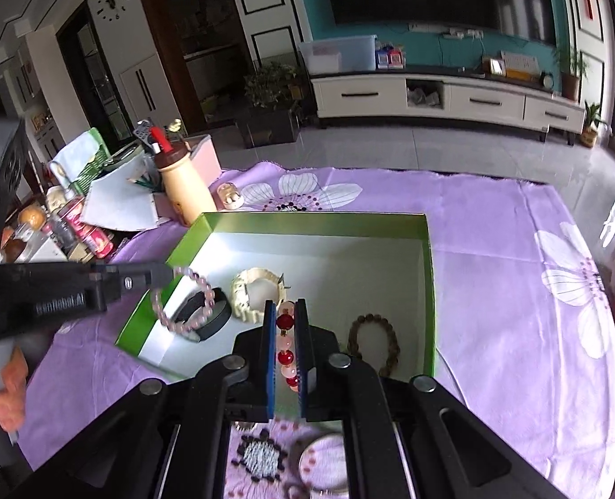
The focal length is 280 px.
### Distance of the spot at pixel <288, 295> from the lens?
roughly 31.3 centimeters

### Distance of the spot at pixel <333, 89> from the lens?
roughly 152.2 centimeters

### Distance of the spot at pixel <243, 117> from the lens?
roughly 164.8 centimeters

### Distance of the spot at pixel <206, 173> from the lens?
roughly 52.3 centimeters

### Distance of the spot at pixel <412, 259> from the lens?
roughly 30.6 centimeters

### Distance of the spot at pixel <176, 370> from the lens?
roughly 26.0 centimeters

